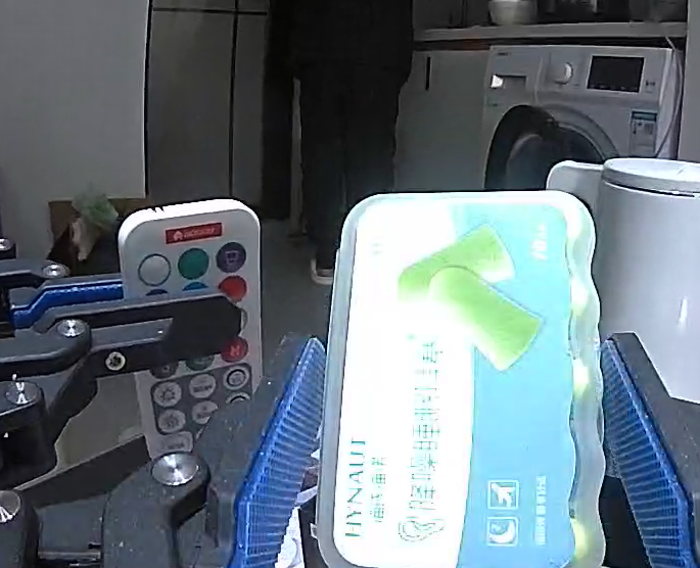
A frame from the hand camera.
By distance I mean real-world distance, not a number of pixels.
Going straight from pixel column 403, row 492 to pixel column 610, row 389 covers 4 centimetres.
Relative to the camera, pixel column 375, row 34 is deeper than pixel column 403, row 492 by 183 centimetres.
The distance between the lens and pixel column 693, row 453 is 8 centimetres.
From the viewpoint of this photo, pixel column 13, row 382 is 12 centimetres away.
